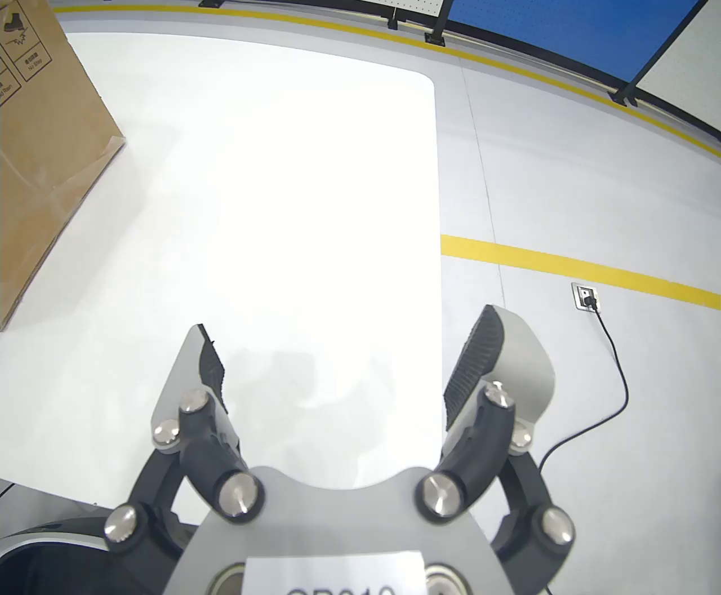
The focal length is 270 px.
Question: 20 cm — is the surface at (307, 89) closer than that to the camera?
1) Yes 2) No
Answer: 2

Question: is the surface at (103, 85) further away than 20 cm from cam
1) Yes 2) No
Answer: 1

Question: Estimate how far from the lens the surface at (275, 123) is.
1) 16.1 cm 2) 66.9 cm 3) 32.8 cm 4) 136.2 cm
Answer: 3

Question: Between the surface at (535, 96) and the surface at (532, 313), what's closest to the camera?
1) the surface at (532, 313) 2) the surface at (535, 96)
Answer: 1

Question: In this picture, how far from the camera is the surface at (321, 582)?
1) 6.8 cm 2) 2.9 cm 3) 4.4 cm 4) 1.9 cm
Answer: 3

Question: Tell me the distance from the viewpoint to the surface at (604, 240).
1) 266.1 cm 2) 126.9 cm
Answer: 2

